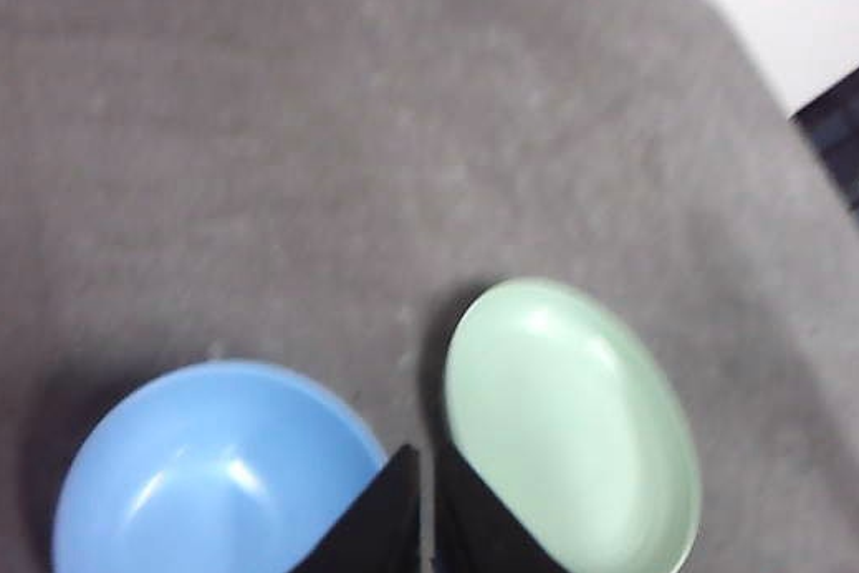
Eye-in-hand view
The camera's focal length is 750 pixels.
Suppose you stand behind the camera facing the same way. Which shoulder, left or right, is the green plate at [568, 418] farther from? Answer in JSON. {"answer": "left"}
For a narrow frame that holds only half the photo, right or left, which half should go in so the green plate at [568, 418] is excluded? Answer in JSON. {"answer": "left"}
